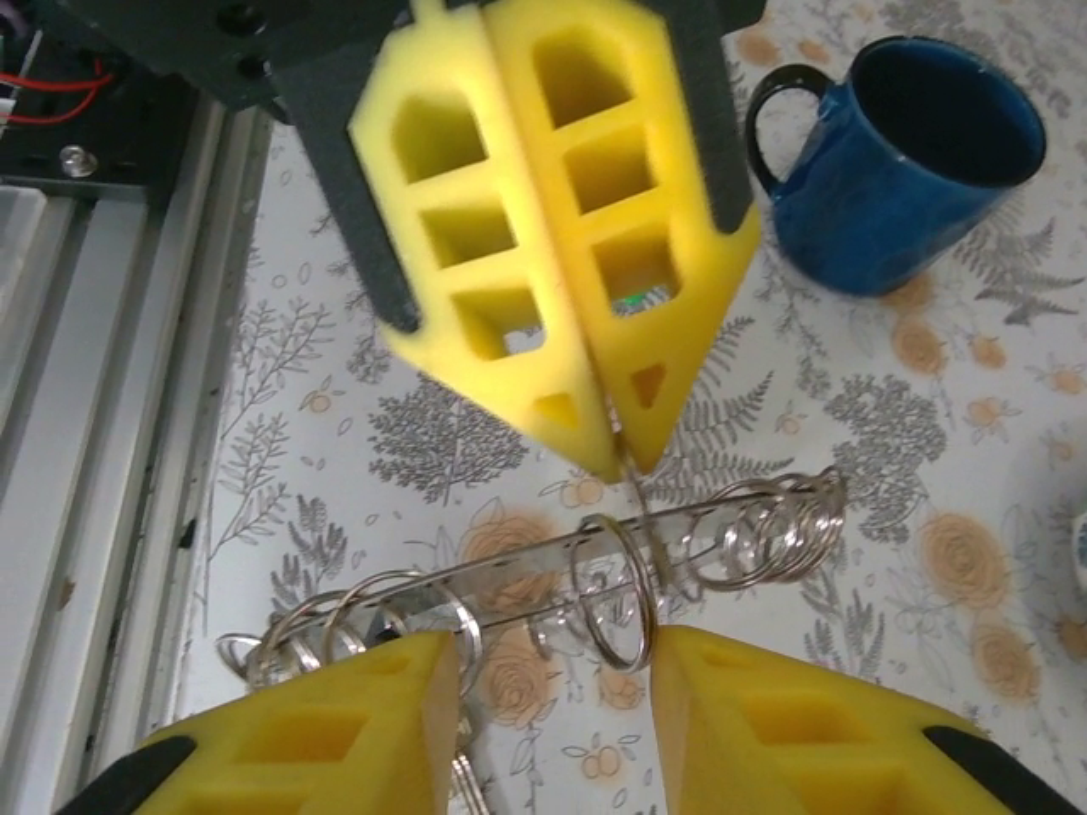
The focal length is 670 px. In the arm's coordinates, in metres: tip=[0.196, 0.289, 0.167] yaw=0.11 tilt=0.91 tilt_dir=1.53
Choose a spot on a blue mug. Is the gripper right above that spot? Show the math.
Blue mug: at (926, 134)
Where the gripper would land: (471, 704)
Offset right in the picture ≈ 0.208 m
Offset up in the picture ≈ 0.248 m
Picture right, in the arm's axes = (cos(yaw), sin(yaw)) = (cos(0.11), sin(0.11)) = (0.994, 0.110)
Picture up, in the arm's axes = (-sin(yaw), cos(yaw)) = (-0.110, 0.994)
Move = offset right × picture right + offset up × picture up = 0.208 × (0.994, 0.110) + 0.248 × (-0.110, 0.994) = (0.179, 0.269) m
New position = tip + move = (0.196, 0.289) + (0.179, 0.269) = (0.375, 0.558) m
Distance to move = √(0.179² + 0.269²) = 0.323 m
Lined up (within 0.02 m)? 0.323 ≥ 0.02, so no
